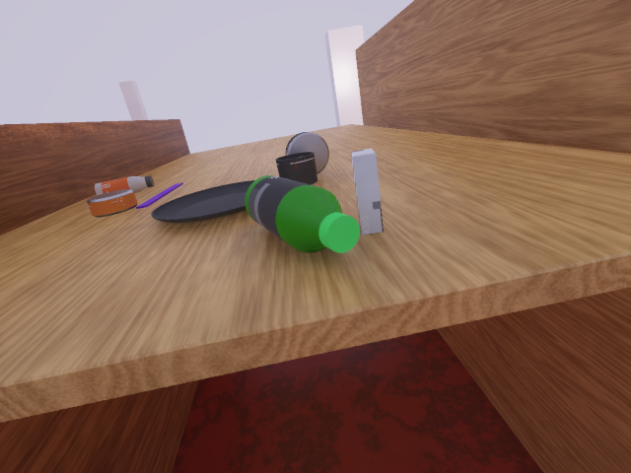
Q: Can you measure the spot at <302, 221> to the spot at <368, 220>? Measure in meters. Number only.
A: 0.079
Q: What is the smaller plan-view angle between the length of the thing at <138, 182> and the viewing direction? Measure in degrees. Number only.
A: 78
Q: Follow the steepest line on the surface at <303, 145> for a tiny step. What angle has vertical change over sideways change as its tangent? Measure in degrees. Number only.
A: 90
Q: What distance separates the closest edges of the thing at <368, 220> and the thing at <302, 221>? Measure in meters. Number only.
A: 0.019
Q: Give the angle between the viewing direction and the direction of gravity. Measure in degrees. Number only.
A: 69
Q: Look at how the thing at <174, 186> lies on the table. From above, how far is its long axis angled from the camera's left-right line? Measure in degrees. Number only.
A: 87
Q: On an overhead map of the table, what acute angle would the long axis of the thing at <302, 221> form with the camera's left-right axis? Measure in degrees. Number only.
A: 62
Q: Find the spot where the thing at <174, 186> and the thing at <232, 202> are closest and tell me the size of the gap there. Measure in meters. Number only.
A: 0.100
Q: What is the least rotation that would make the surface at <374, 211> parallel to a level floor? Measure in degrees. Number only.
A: 90
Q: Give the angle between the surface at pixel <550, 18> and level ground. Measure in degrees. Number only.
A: 90
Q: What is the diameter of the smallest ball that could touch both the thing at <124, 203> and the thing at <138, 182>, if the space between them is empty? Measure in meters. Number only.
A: 0.147
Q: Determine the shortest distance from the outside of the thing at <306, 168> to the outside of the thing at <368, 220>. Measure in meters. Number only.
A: 0.245
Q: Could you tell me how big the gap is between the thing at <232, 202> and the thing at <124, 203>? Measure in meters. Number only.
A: 0.130
